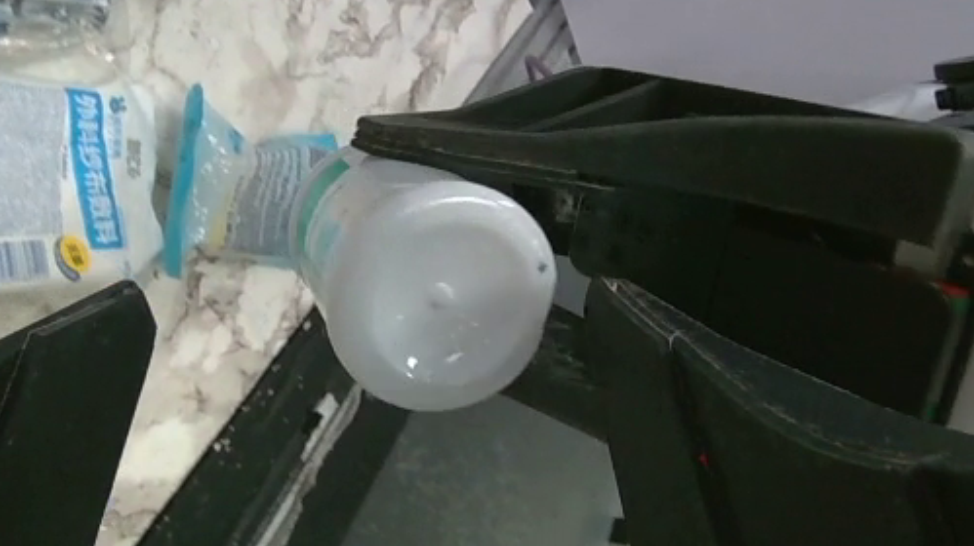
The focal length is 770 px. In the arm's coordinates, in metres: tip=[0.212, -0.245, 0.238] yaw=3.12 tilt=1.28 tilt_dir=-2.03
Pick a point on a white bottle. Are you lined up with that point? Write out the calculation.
White bottle: at (428, 268)
Spot straight below the gripper: (366, 294)
Error right in the image ~ 0.000 m
Error up in the image ~ 0.004 m
Image right, in the arm's axes = (cos(yaw), sin(yaw)) = (cos(3.12), sin(3.12)) = (-1.000, 0.022)
Image up, in the arm's axes = (-sin(yaw), cos(yaw)) = (-0.022, -1.000)
Move = error right * image right + error up * image up = 0.000 * (-1.000, 0.022) + 0.004 * (-0.022, -1.000) = (0.000, -0.004) m
New position = tip + move = (0.212, -0.245) + (0.000, -0.004) = (0.212, -0.249) m
Distance to move = sqrt(0.000**2 + (-0.004)**2) = 0.004 m
Lined up (within 0.02 m)? 0.004 < 0.02, so yes
